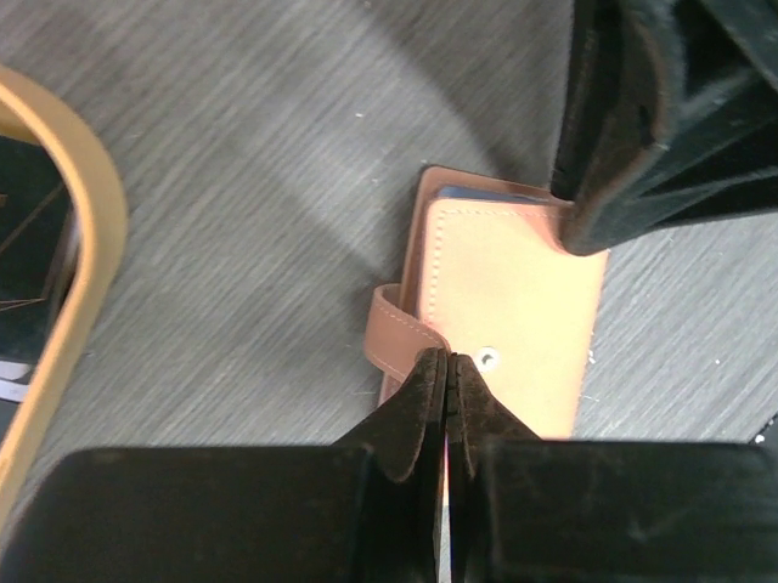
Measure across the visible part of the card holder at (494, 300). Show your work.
Real size ≈ 7.0 cm
Edge pixels: (403, 281), (593, 324)
Size in the image = sqrt((593 - 403)^2 + (324 - 281)^2) = 195 px
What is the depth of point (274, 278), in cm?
17.4
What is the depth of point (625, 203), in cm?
13.8
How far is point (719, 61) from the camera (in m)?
0.09
